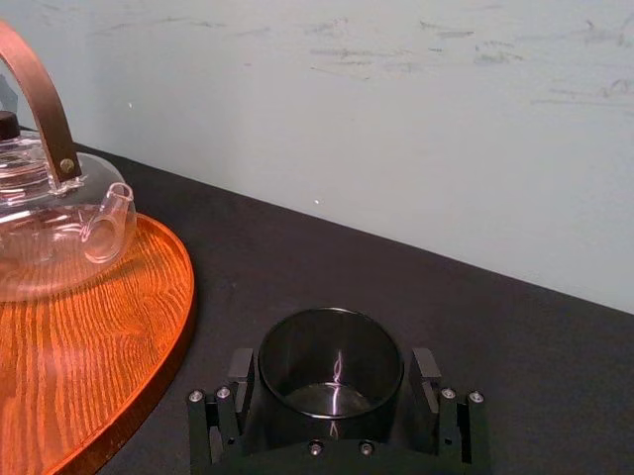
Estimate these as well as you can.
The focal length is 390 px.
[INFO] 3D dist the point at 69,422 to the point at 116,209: 13.2 centimeters.
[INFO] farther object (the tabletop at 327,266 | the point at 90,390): The tabletop at 327,266.
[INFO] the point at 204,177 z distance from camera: 50.2 centimeters.
